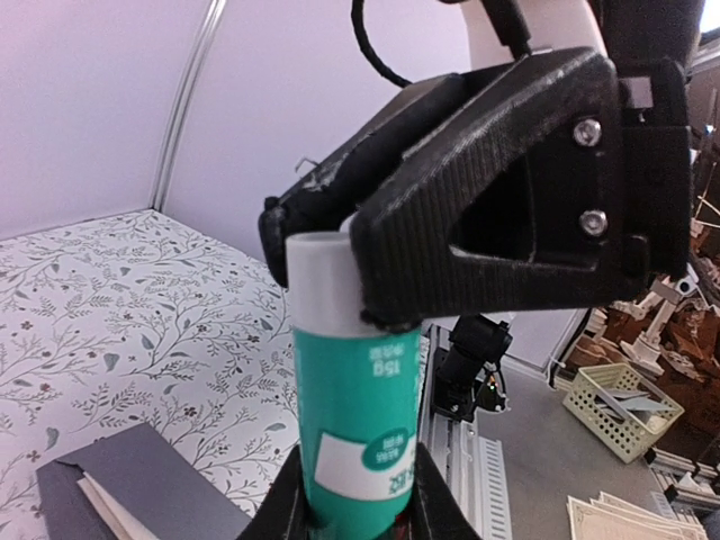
In this image, the depth of point column 368, row 495 is roughly 6 cm.
Point column 212, row 64 appears at a camera distance of 78 cm.
From where the picture was taken, point column 644, row 443 is about 50 cm away.
The estimated depth of point column 231, row 289 from the camera is 64 cm.
Straight-line distance, point column 212, row 64 to point column 267, row 474: 85 cm.
The z-distance from the camera to point column 267, row 474 is 32 cm.
Along the camera's viewing axis, point column 140, row 206 is 83 cm out.
